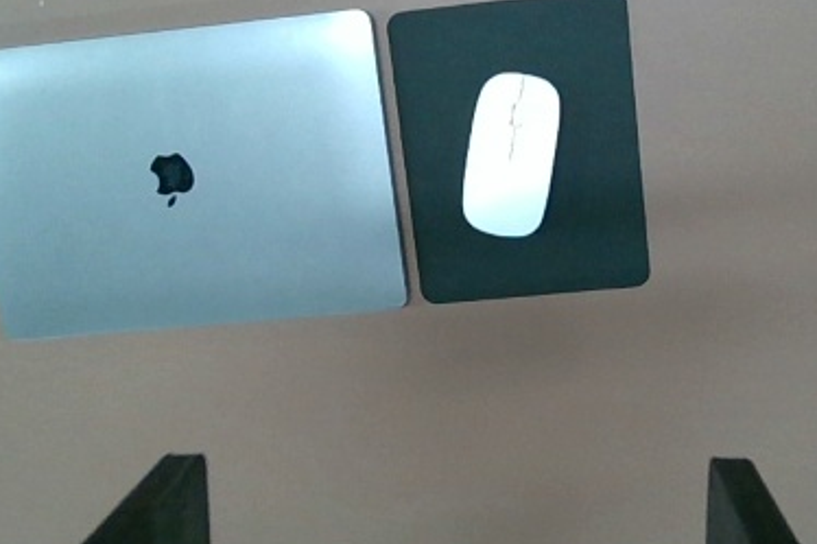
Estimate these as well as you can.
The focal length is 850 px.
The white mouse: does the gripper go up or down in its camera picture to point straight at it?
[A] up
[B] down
[A] up
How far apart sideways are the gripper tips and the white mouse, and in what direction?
0.7 centimetres to the right
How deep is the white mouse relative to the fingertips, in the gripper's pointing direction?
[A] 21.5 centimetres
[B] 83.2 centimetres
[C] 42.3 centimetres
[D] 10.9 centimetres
[C] 42.3 centimetres
